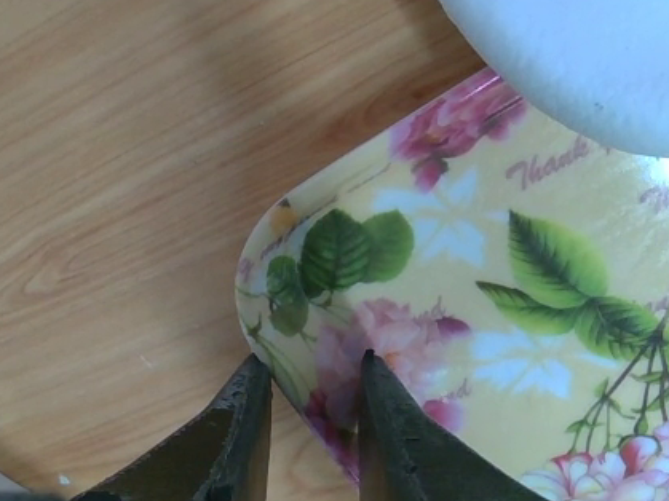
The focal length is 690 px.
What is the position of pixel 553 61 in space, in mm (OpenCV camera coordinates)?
(31, -26, 98)

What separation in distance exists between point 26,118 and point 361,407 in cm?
9.0

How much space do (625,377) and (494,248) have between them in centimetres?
4.1

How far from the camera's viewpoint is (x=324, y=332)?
0.146 metres

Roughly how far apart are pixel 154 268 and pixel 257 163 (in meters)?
0.033

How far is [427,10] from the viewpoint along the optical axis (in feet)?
0.415

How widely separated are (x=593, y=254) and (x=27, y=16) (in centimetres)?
11.7

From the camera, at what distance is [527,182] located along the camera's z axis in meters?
0.133

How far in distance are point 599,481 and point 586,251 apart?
0.187 feet

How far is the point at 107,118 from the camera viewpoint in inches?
5.34

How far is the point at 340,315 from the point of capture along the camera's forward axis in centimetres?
14.5

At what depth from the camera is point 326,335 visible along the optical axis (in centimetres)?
14.6

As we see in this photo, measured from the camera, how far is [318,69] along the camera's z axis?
0.131m

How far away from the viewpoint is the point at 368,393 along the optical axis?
127 millimetres

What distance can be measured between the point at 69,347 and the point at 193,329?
3.0 cm

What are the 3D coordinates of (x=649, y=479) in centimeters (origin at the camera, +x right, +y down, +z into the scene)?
(7.2, 5.2, 15.5)

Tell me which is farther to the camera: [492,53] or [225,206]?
[225,206]

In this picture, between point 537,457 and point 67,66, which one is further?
point 537,457

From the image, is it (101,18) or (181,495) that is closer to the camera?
(181,495)

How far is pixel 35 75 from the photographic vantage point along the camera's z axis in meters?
0.133

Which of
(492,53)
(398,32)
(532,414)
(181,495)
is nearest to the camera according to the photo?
(181,495)

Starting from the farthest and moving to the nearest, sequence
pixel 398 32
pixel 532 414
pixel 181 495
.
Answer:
pixel 532 414 > pixel 398 32 > pixel 181 495

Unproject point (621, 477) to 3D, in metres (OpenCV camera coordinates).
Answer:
(0.066, 0.052, 0.155)
